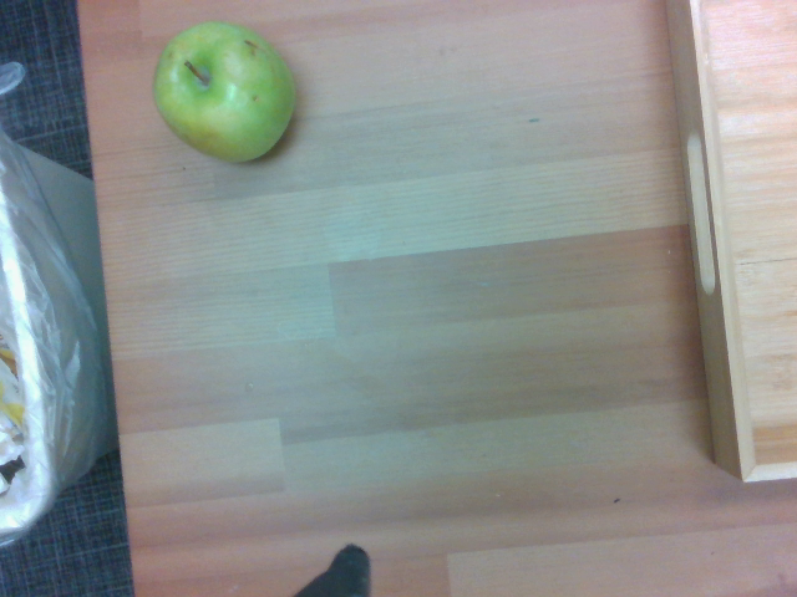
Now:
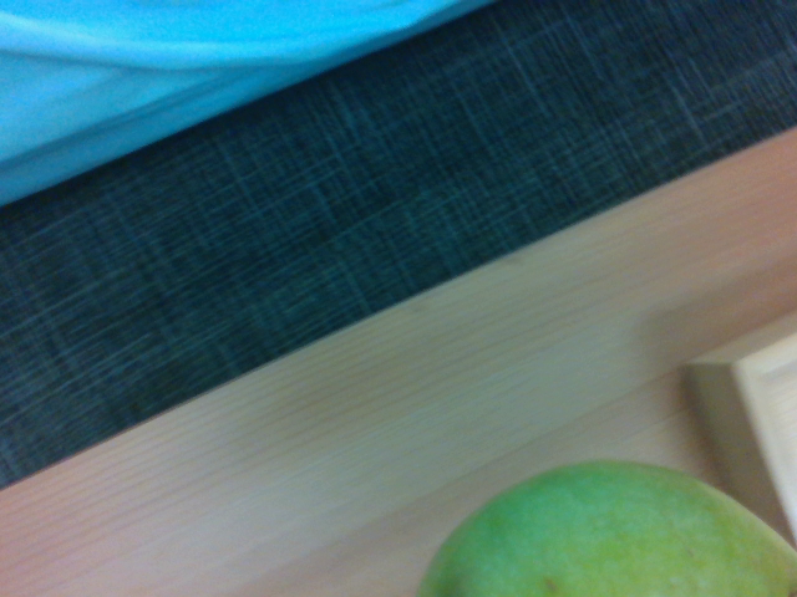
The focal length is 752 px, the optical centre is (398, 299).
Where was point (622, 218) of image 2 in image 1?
out of view
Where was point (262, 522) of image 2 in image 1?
[344, 28]
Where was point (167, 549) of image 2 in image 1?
[287, 24]
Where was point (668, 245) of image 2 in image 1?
out of view
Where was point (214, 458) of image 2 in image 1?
out of view
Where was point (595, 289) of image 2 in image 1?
out of view
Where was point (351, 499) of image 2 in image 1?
[400, 31]
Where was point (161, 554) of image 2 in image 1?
[283, 26]
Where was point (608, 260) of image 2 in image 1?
out of view
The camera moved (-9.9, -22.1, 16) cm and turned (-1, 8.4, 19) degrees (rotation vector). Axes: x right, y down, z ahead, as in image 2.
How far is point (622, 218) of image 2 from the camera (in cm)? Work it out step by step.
Match in image 1: out of view, so can't triangulate
Estimated depth ≈ 30.5 cm
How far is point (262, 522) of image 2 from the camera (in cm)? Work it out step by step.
Match in image 1: (344, 28)
Lens distortion: small
Corrected for the turn = (344, 28) rotated by (1, -8.4, -19) degrees = (141, 57)
Shift in y = 57 − 522 = -465 px
Pixels from centre = 57 − 299 = -242 px
Depth = (focal length × move down − pixels from centre × move ahead) / shift = (752 × (-22.1) − (-242) × 16) / (-465) = (-16619.2 − (-3872)) / (-465) = -12747.2 / (-465) = 27.4 cm
